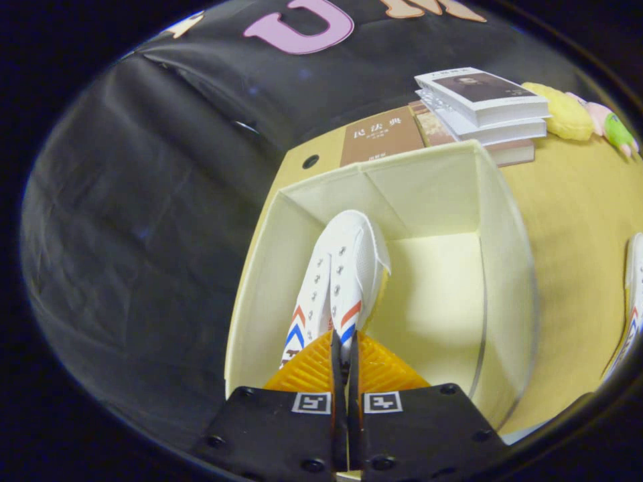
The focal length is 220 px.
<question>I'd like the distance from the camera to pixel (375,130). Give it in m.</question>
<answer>0.403 m.</answer>
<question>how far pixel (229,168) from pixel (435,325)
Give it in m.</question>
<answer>0.803 m.</answer>
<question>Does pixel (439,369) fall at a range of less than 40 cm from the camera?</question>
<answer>Yes.</answer>
